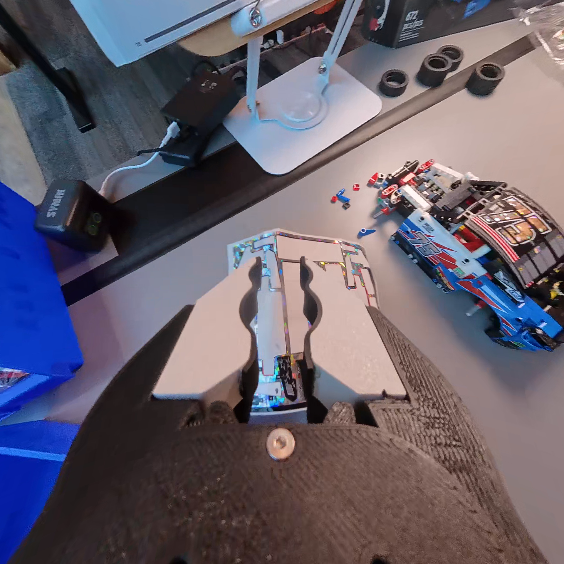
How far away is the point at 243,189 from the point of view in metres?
0.348

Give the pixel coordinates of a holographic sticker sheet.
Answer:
(307, 253)

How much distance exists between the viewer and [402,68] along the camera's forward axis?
0.401 meters

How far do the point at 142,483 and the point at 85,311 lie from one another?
345mm

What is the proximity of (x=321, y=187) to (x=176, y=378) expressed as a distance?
13.00 inches

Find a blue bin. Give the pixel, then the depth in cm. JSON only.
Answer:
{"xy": [30, 290], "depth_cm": 26.1}

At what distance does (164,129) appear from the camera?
4.304 feet

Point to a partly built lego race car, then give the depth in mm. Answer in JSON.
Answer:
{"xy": [476, 259], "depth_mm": 251}

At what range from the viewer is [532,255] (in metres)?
0.228

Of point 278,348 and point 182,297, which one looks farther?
point 182,297

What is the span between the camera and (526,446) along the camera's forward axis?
0.238 metres

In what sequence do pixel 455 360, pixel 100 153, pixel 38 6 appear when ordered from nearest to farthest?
pixel 455 360, pixel 100 153, pixel 38 6

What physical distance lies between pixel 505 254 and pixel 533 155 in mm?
237

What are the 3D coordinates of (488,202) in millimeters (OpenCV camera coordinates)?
(213, -82, 244)

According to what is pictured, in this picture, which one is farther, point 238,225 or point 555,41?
point 555,41

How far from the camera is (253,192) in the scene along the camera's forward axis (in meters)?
0.345

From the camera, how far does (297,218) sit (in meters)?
0.329

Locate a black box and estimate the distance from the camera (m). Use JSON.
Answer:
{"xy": [397, 27], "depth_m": 0.390}

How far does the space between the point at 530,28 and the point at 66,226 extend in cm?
76.3

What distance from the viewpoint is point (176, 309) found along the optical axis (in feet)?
0.984

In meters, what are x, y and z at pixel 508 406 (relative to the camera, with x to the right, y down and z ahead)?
(0.238, 0.131, 0.249)
